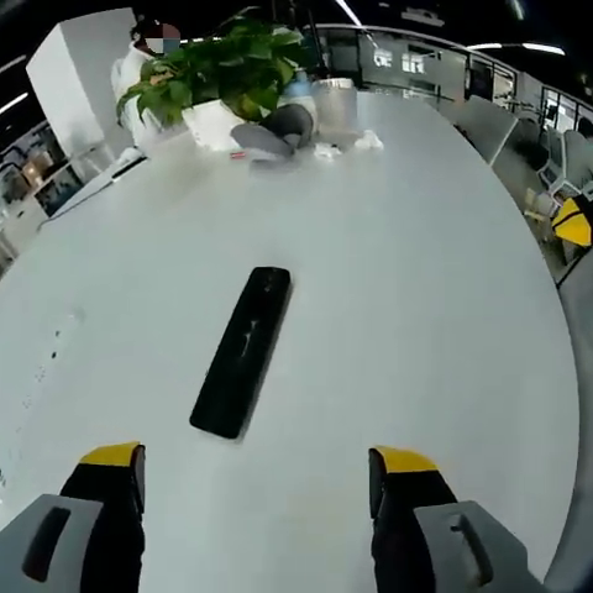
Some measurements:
Query: For my lab report, what is the width of the long black remote control at (241, 351)?
[A] 4.1 centimetres [B] 7.2 centimetres
Result: A
Query: Estimate the distance from the camera to the white table at (408, 285).
[A] 83.8 centimetres [B] 21.2 centimetres [C] 42.1 centimetres
Result: B
Query: What's the z-distance of the long black remote control at (241, 351) from the camera?
[A] 5.2 centimetres [B] 10.2 centimetres [C] 19.8 centimetres
Result: C
